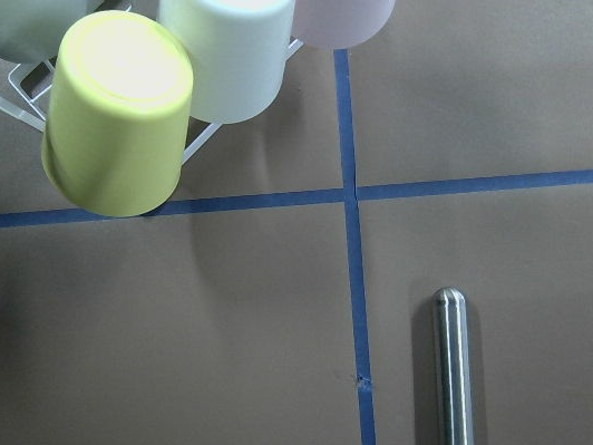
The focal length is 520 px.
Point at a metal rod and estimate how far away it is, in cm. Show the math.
Location: (450, 303)
Edges: (443, 412), (472, 410)
Span in pixels = √((472 − 443)² + (412 − 410)²) = 29 px
Actual span ≈ 1.9 cm
Depth = focal length × actual span ÷ span in pixels = 520 × 1.9 ÷ 29 = 34.1 cm
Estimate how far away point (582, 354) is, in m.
0.362
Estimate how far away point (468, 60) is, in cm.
36.7
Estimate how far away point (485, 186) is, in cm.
36.5
